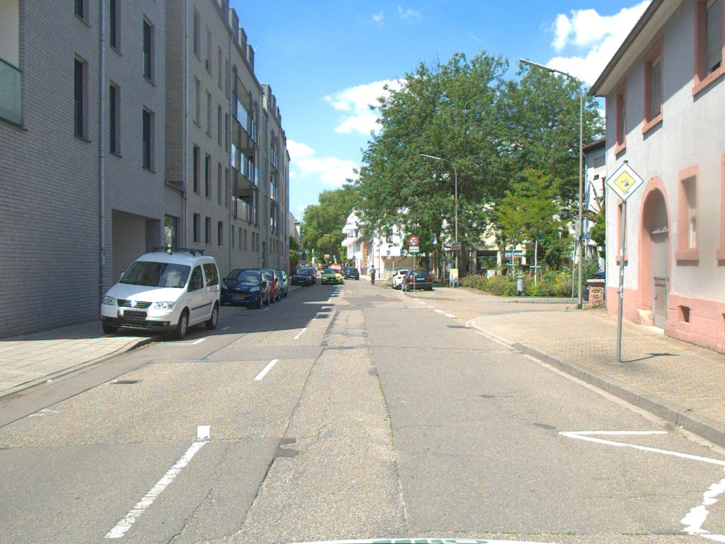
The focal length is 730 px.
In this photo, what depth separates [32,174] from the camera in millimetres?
16074

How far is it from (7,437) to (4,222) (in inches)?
350

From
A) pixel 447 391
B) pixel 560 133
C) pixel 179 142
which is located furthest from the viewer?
pixel 560 133

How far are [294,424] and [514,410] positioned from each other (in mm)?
2556

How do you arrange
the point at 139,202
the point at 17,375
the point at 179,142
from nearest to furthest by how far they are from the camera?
the point at 17,375 < the point at 139,202 < the point at 179,142

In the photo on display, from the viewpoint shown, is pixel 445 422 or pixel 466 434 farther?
pixel 445 422

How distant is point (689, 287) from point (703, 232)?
1.29 meters

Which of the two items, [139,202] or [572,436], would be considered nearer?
[572,436]

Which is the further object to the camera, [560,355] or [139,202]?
[139,202]

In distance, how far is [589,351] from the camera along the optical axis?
12.8 meters

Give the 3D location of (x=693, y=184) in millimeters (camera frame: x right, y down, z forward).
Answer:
(6717, -1686, 14603)

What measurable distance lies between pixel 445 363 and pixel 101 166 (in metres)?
12.5

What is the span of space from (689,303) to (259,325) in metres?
11.4

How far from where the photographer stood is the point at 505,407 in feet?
27.2

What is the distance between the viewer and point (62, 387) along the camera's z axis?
10097 millimetres

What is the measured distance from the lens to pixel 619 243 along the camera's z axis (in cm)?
2129

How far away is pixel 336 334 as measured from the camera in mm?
17057

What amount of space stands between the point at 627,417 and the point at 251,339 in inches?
392

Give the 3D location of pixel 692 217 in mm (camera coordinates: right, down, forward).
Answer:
(6729, -1059, 14652)

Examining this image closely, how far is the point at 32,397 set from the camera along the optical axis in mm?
9333

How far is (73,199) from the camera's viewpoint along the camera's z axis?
1839 cm

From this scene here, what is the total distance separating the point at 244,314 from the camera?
26.3 m

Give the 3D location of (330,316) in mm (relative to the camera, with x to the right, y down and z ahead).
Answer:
(-1070, 1401, 24171)
